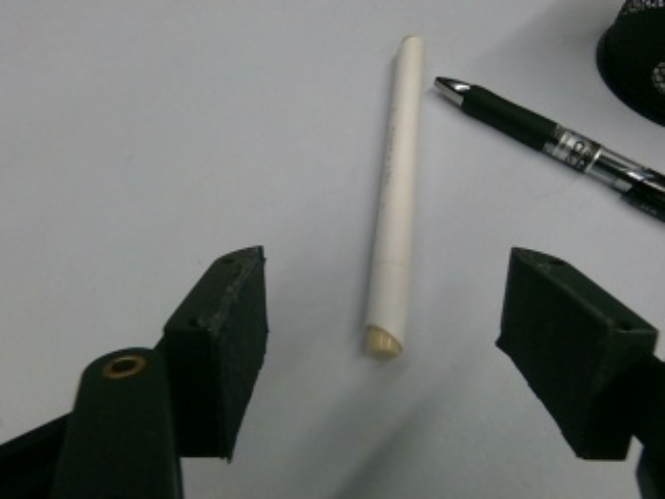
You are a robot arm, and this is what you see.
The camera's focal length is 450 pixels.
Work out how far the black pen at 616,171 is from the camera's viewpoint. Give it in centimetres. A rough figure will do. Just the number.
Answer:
17
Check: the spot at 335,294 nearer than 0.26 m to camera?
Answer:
yes
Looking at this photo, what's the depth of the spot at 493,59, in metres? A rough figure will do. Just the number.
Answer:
0.21
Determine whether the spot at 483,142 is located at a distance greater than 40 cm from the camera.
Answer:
no
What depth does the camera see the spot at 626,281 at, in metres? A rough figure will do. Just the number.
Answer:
0.16
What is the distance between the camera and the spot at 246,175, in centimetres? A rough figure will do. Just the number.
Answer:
18
